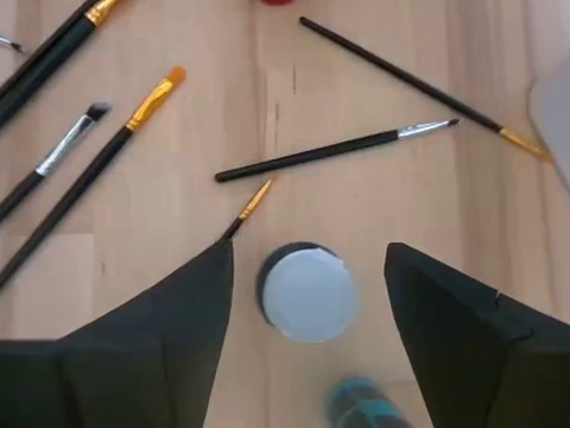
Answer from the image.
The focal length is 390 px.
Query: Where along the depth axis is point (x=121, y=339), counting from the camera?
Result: 5.6cm
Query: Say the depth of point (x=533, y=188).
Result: 22.2cm
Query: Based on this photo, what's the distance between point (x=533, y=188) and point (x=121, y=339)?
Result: 23.8cm
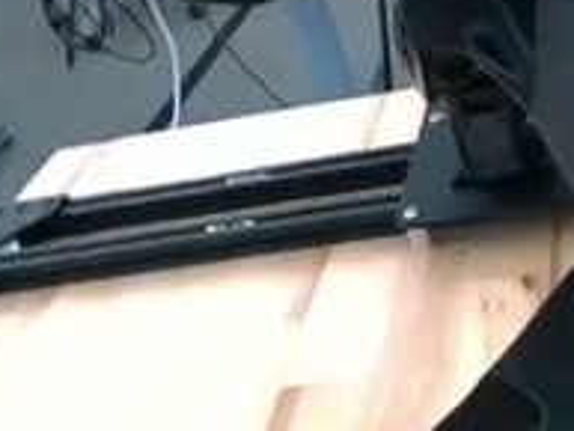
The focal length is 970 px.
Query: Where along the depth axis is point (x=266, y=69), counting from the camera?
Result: 301.9cm
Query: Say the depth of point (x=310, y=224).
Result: 61.4cm
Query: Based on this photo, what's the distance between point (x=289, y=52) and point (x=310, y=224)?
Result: 250.6cm
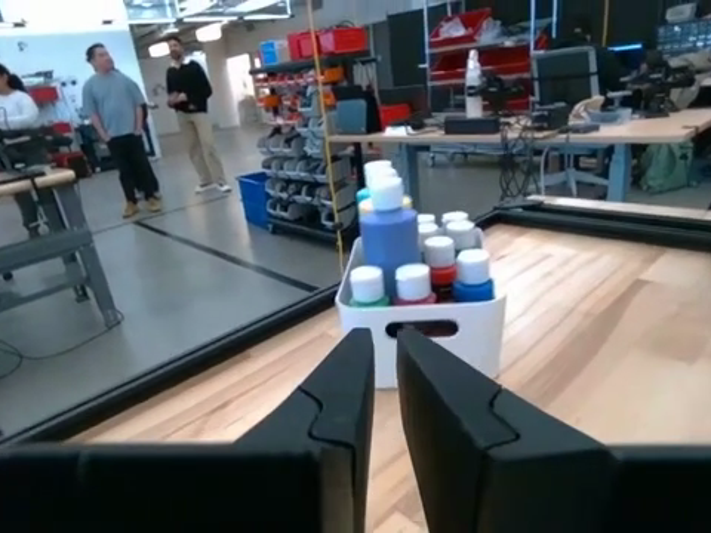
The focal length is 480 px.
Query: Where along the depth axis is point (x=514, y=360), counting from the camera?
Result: 43.1cm
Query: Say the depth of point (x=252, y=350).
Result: 49.5cm
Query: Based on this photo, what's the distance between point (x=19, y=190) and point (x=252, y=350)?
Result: 217.5cm
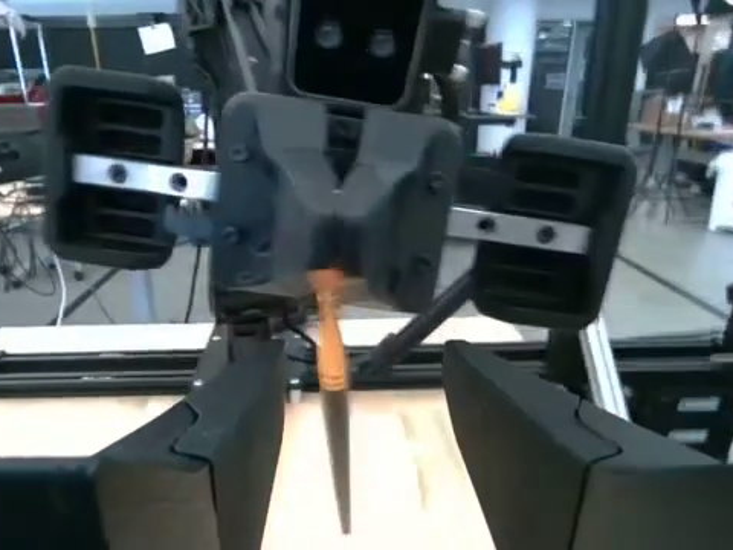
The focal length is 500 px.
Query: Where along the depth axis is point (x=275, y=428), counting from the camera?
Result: 9.3cm
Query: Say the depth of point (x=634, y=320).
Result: 282.4cm
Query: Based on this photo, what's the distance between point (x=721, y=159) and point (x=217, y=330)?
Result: 483.2cm
